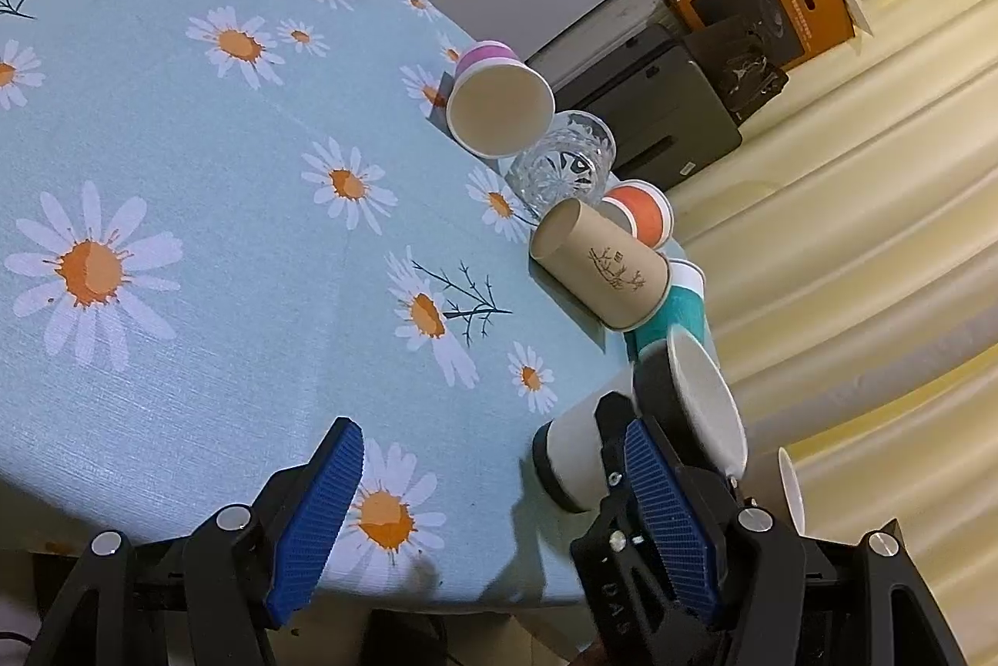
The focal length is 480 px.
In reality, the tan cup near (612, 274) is 57 mm wide.
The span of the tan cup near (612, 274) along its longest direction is 102 mm.
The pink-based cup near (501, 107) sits 312 mm from the camera.
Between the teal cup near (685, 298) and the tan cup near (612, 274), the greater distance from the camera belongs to the teal cup.
